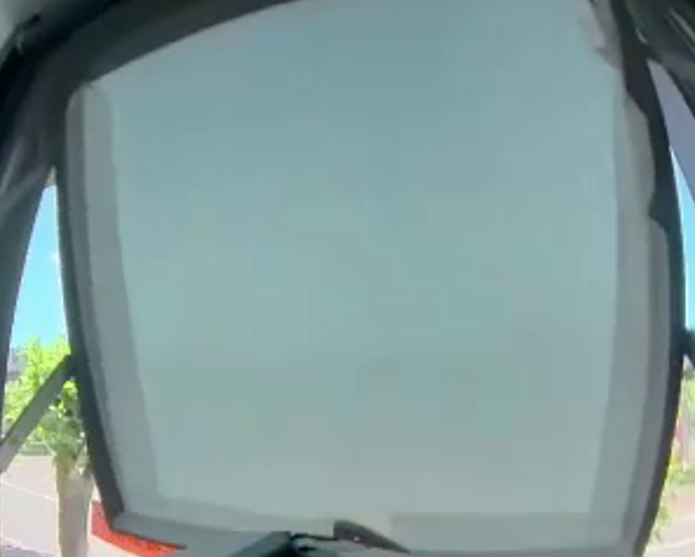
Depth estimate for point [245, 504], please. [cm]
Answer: About 41.4cm.
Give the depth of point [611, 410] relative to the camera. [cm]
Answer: About 36.3cm.
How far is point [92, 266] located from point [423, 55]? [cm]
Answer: About 54.8cm.
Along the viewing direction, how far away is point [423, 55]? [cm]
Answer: About 42.3cm.
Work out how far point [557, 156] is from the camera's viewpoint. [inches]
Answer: About 15.5in.
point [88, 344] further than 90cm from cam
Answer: No.
